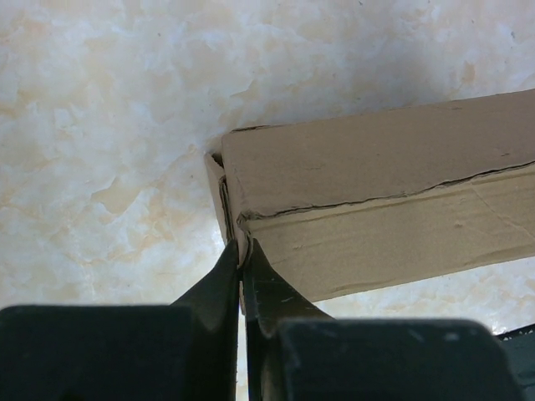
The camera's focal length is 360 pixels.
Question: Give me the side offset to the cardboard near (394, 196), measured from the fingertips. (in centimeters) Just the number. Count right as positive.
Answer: +6.4

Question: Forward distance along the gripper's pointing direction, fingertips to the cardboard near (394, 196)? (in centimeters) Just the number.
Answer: 1.9

